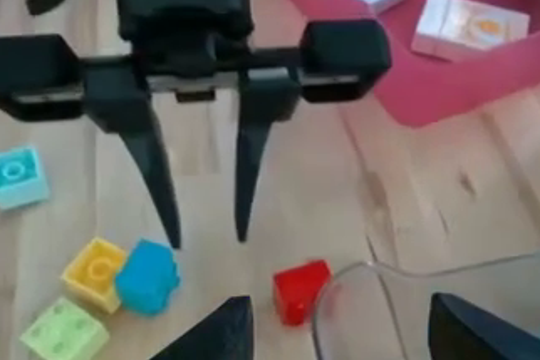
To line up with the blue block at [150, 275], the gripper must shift left.
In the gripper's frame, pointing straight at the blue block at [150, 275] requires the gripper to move down.
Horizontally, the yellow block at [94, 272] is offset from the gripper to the left.
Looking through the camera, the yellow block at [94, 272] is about 31.5 centimeters away.
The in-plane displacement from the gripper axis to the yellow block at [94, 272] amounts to 13.0 centimeters left and 7.6 centimeters down.
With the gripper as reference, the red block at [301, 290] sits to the left.
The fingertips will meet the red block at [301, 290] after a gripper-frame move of 1.1 centimeters left, 8.1 centimeters down and 17.8 centimeters forward.
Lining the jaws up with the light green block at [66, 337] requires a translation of 13.7 centimeters left and 9.9 centimeters down.
